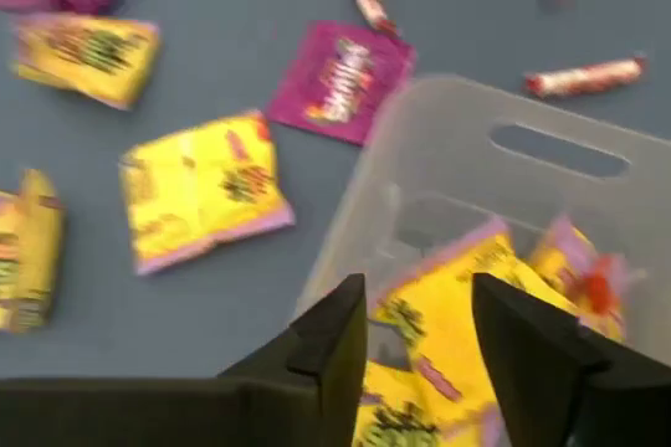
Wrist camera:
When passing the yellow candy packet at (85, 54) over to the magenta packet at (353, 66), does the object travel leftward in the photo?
no
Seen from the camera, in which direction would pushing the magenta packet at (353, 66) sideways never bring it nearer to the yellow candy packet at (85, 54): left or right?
right
